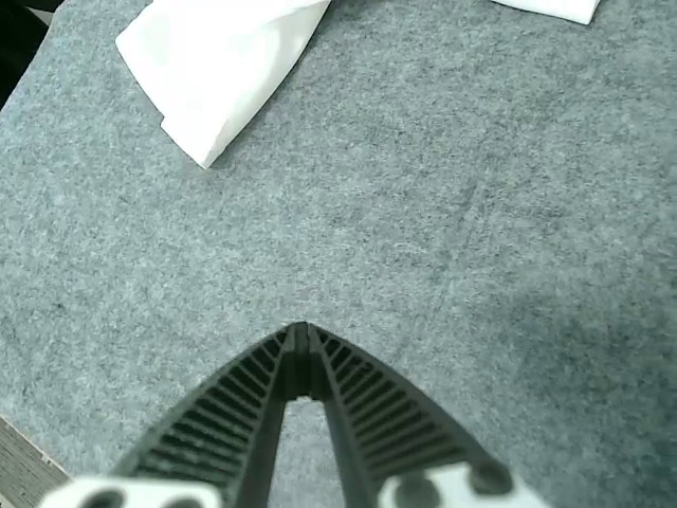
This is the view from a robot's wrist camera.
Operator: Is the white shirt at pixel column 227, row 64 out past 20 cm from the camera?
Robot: Yes
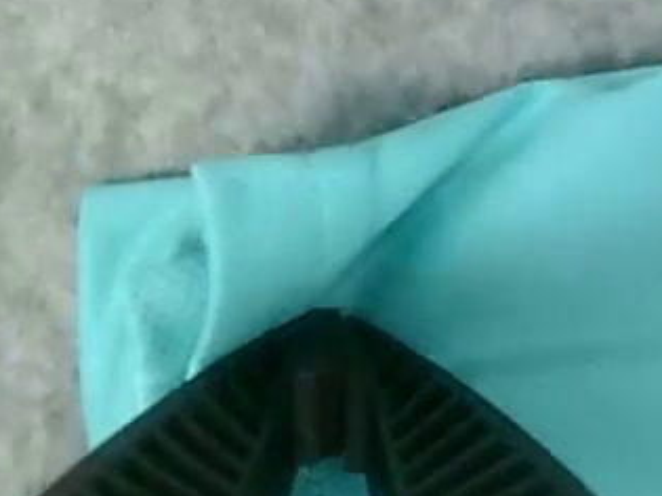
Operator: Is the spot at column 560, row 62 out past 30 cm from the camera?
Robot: No
